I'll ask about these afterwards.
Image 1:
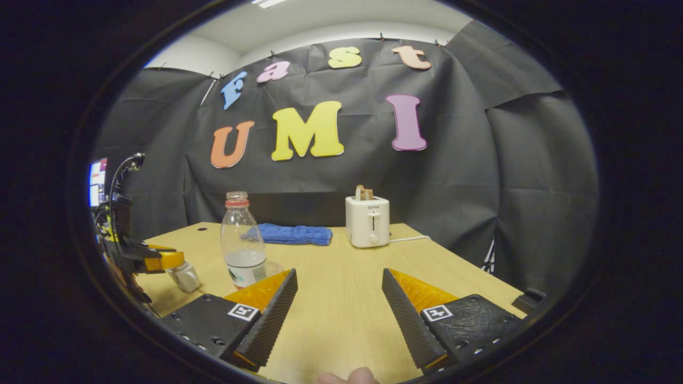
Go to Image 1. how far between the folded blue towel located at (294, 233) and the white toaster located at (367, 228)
approx 29.2 centimetres

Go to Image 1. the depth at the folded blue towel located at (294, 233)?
I'd estimate 62.5 centimetres.

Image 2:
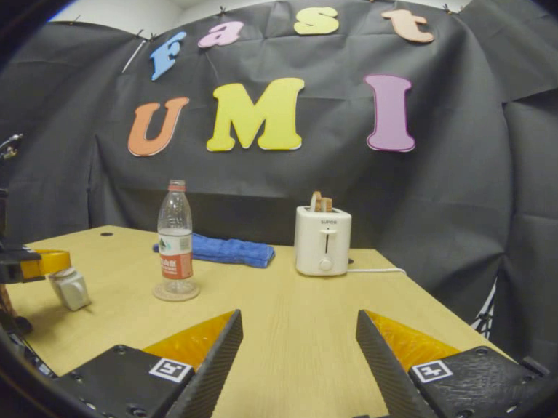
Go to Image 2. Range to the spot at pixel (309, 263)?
Somewhere near 53.0 centimetres.

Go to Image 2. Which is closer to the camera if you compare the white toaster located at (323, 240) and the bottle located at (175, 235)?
Pretty sure it's the bottle.

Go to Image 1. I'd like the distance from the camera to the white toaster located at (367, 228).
Around 50.9 centimetres.

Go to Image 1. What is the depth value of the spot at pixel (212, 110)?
82.3 centimetres or so.

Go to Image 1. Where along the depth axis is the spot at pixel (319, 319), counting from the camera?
20.7 centimetres.

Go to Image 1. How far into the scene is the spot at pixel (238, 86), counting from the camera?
Maybe 79.2 centimetres.

